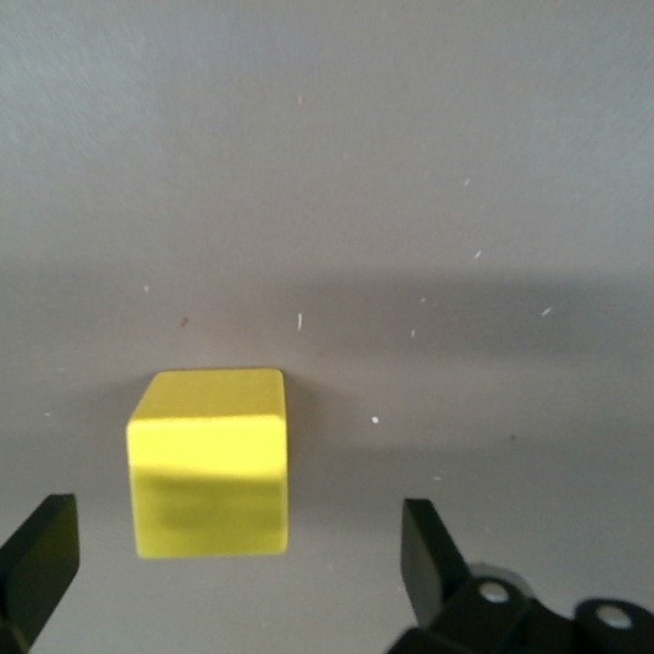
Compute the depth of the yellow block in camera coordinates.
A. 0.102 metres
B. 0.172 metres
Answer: B. 0.172 metres
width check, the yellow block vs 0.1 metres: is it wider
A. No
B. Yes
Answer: A. No
